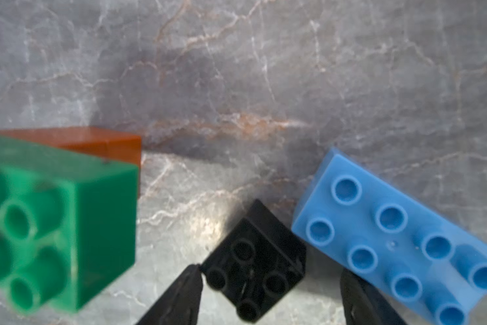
Cutting the print down the middle and keeping only the left piece, would you still have most of the light blue brick at [369, 226]?
A) no
B) yes
=> A
If the gripper always grabs whichever remaining object is closest to the camera, would it grab the green brick at [45, 204] later than the light blue brick at [369, 226]?
A) yes
B) no
=> B
Would a gripper entering from the left border of the photo reach the green brick at [45, 204] sooner than one entering from the right border?
A) yes
B) no
=> A
Filling the blank in 'the light blue brick at [369, 226] is to the ___ of the green brick at [45, 204]', which word makes it false, left or right?
A) right
B) left
=> B
Would the green brick at [45, 204] need a longer hook than the light blue brick at [369, 226] to pull it in to the camera?
A) yes
B) no
=> B
